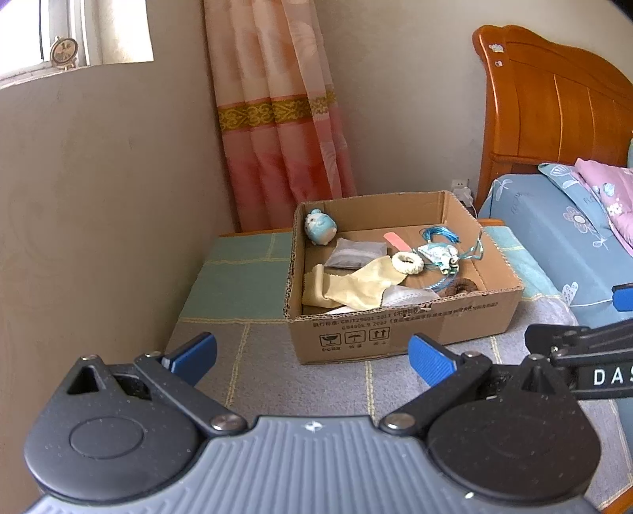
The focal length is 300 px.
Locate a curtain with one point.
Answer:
(277, 119)

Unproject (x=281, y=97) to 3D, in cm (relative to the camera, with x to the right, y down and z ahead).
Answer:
(-7.7, -40.2, 62.1)

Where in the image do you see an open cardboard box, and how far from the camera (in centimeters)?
(400, 336), 28.5 centimeters

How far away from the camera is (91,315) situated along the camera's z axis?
9.48 inches

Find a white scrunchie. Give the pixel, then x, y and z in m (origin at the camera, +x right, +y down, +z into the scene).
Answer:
[408, 262], at (0.132, -0.005, 0.393)

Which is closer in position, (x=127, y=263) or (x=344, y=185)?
(x=127, y=263)

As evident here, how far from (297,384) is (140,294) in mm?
231

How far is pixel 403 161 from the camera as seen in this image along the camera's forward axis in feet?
3.697

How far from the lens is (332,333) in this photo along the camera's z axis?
27.7 centimetres

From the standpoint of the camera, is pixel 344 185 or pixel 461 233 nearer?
pixel 461 233

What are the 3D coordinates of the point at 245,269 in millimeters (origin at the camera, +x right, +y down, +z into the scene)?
(-108, 6, 459)

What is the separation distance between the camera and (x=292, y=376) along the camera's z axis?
30.3 centimetres

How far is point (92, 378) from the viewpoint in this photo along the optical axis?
7.3cm

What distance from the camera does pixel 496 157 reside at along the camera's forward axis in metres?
0.903

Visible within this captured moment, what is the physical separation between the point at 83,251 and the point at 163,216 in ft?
0.610

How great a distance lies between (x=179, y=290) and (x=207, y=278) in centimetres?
5.1

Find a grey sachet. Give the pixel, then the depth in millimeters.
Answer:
(356, 253), 402 millimeters

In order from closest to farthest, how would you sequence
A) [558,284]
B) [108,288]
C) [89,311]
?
[89,311] → [108,288] → [558,284]

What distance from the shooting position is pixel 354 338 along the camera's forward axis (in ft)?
0.930

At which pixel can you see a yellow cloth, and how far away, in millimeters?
[356, 287], 356 millimeters

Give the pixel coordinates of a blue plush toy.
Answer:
(319, 227)

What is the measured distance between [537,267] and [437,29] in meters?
0.986

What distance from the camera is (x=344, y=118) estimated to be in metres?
1.021
